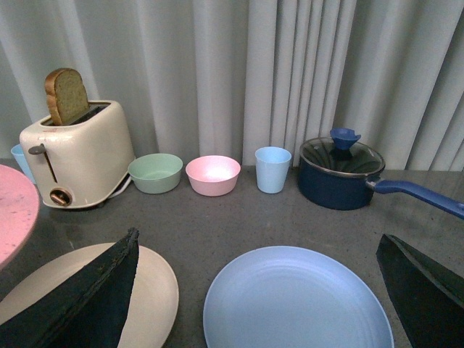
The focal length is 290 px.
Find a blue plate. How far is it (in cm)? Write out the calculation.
Position in the image: (297, 300)
Edges: (206, 296), (375, 296)
Span in pixels = 375 - 206 = 169 px
True span ~ 22.0 cm
Distance from the camera = focal length * true span / span in pixels = 290 * 22.0 / 169 = 37.8 cm
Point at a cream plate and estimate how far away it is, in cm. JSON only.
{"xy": [156, 283], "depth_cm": 39.8}
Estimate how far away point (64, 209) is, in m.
0.567
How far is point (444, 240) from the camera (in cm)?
50.5
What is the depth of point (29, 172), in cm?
61.2
